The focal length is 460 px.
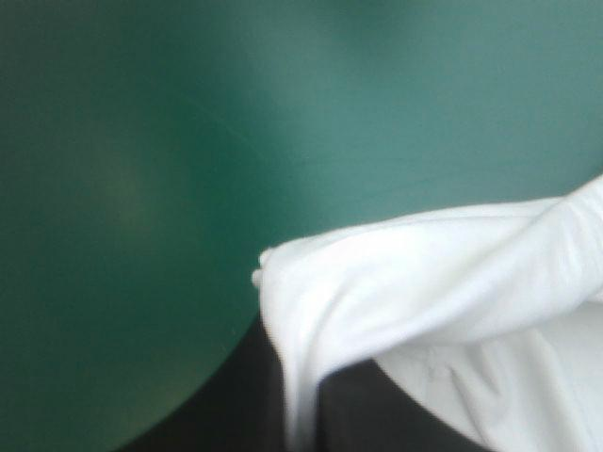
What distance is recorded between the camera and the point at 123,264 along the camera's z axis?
38.0 centimetres

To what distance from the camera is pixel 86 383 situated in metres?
0.359

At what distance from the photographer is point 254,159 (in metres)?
0.384

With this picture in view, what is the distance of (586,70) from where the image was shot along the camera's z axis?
35.1 centimetres

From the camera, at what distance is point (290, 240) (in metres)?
0.358

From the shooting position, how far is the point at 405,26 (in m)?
0.390

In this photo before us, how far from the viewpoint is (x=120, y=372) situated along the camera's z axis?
35.6cm

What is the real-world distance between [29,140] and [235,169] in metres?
0.202

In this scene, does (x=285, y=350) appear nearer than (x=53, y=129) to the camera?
Yes

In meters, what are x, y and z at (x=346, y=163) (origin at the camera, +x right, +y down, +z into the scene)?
(0.038, -0.031, 0.368)

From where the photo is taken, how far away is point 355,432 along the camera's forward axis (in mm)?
62

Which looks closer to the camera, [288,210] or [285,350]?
[285,350]

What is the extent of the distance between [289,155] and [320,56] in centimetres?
9.2

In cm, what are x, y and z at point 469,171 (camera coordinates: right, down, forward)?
(12.7, -2.3, 34.7)

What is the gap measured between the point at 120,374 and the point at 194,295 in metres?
0.080

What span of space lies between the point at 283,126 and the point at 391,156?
93 mm

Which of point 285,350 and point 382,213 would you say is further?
point 382,213

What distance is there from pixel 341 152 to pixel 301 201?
0.051 m

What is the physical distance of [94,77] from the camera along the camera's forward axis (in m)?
0.438

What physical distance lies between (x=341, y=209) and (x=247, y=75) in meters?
0.149

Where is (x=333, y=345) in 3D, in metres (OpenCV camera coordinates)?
(0.007, 0.027, 0.089)
